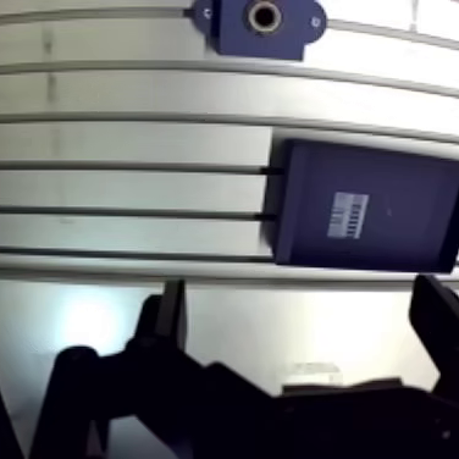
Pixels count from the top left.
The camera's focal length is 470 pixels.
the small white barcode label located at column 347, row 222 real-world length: 5.0 centimeters
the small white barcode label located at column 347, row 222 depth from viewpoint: 47.8 centimeters
